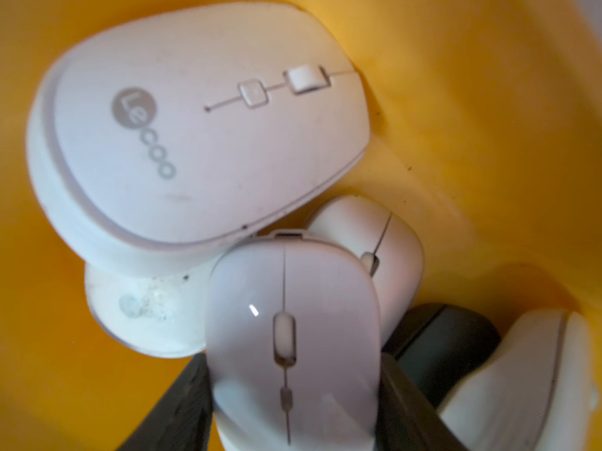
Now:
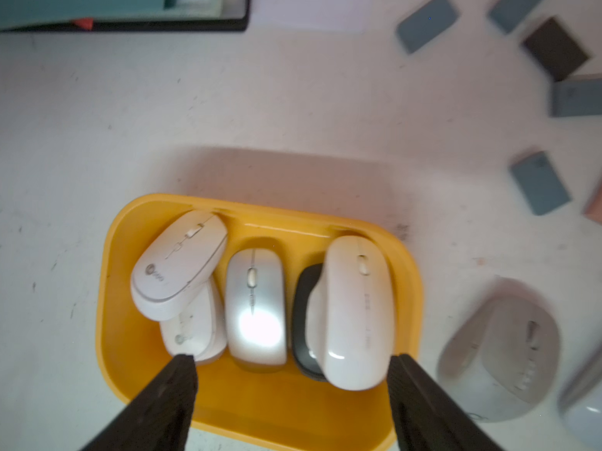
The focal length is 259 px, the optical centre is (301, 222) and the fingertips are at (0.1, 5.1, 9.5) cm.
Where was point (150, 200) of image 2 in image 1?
out of view
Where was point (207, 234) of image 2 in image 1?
[336, 118]
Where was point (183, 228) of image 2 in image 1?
[280, 47]
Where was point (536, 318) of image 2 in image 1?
out of view
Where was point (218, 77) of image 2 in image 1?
out of view
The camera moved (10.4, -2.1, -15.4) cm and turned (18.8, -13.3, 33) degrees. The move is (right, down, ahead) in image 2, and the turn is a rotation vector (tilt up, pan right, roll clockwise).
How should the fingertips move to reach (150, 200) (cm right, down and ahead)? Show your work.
Same point in image 1: out of view, so can't triangulate
Depth ≈ 20.5 cm
Right of the camera ≈ -11.9 cm
Down from the camera ≈ -1.6 cm
From the fingertips = (right, down, depth) - fingertips = (-11.9, -1.6, 20.5) - (0.1, 5.1, 9.5) = (-12.0, -6.7, 11.0) cm
Between the fingers? no
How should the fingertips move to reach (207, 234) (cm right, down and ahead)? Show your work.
Same point in image 1: (336, 118)
Lens distortion: small
With the camera's turn undone = (336, 118) rotated by (-18.8, 13.3, -33) degrees = (354, 184)
Shift in x = 354 - 207 = 147 px
Pixels from centre = 354 - 301 = 53 px
Depth = (focal length × move right - pixels from centre × move ahead) / shift = (259 × 10.4 - 53 × (-15.4)) / 147 = (2693.6 - (-816.2)) / 147 = 3509.8 / 147 = 23.9 cm
Right of the camera = (x - centre x) × depth / focal length = (207 - 301) × 23.9 / 259 = -8.7 cm
Down from the camera = (y - centre y) × depth / focal length = (234 - 222) × 23.9 / 259 = 1.1 cm
From the fingertips = (right, down, depth) - fingertips = (-8.7, 1.1, 23.9) - (0.1, 5.1, 9.5) = (-8.8, -4.0, 14.4) cm
Between the fingers? no
